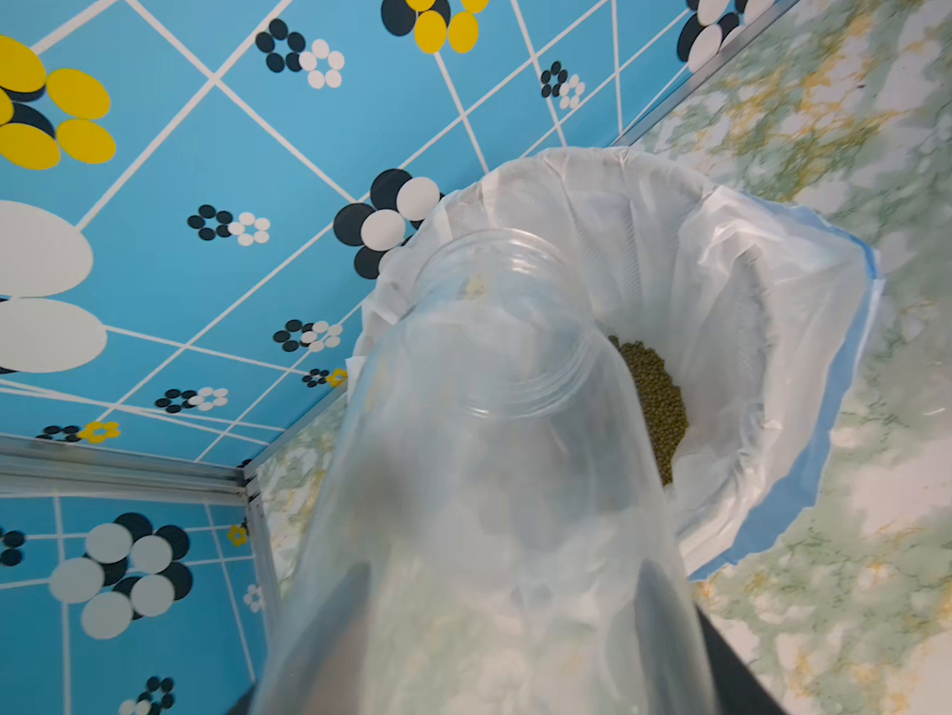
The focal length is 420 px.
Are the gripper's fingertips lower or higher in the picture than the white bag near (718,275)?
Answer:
The gripper's fingertips are lower in the picture.
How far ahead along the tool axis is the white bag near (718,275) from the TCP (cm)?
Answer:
14.2 cm ahead.
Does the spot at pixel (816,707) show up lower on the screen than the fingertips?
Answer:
Yes.
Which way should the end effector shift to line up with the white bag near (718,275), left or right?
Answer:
For the white bag near (718,275), it's right.
